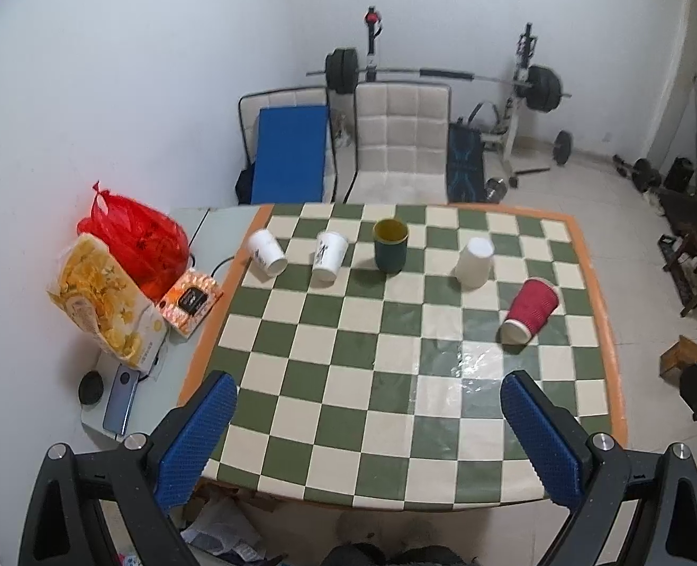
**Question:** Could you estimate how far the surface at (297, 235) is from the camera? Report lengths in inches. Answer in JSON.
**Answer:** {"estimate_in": 30.5}

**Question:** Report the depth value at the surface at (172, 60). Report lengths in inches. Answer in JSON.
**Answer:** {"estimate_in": 28.5}

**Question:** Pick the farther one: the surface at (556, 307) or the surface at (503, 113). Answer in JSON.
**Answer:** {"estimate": "surface at (503, 113)"}

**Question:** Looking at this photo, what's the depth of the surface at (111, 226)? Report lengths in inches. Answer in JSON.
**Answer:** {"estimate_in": 21.5}

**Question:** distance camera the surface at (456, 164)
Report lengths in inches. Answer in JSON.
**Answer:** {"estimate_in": 70.5}

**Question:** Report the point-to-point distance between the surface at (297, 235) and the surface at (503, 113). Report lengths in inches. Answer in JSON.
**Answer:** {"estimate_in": 80.7}

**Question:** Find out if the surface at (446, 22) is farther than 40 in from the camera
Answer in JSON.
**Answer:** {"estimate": true}

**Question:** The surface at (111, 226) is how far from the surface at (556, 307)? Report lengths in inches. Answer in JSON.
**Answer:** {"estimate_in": 36.2}

